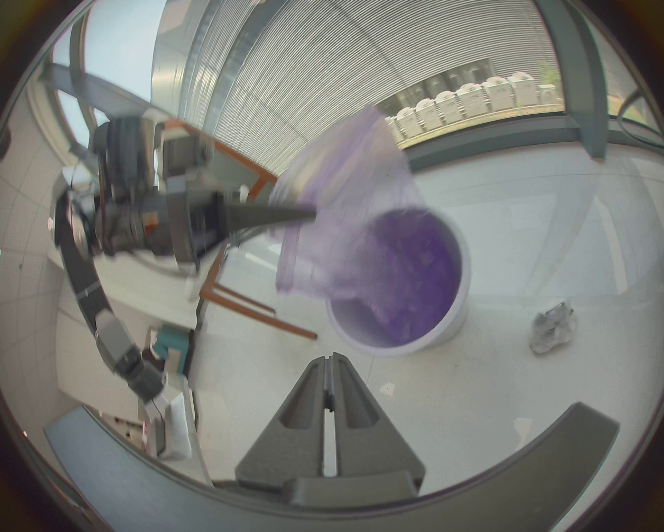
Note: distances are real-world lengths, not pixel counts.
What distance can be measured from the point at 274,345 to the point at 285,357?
11.6 cm

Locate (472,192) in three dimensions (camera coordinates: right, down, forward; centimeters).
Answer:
(39.9, -20.9, 40.2)

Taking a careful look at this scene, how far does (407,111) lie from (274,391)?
46.99 inches

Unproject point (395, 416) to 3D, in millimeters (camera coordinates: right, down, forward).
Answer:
(150, 347, 327)

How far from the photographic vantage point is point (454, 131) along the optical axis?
1.471 ft

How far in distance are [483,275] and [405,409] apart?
34.9 cm

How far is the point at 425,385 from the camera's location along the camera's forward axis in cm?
32.0

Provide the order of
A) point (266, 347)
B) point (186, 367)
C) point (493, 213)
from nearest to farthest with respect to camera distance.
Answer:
point (493, 213) < point (266, 347) < point (186, 367)

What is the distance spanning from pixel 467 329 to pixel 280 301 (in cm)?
80.1

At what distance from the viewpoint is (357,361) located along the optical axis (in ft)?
1.528

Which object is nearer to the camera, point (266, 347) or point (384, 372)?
point (384, 372)

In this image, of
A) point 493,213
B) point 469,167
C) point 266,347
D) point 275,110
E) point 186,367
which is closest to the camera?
point 493,213

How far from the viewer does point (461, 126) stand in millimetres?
423

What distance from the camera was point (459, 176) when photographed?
44.6 cm

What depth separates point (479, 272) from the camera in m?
0.335

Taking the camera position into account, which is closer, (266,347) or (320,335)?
(320,335)

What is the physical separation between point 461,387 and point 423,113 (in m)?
0.763

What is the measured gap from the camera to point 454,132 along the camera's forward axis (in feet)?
1.468

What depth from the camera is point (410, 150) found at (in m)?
0.571

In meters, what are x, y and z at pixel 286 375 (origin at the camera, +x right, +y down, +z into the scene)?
(-0.183, 0.448, 0.658)

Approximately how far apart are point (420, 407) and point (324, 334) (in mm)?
372

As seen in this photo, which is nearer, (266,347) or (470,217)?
(470,217)

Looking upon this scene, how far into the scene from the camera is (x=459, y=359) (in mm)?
298
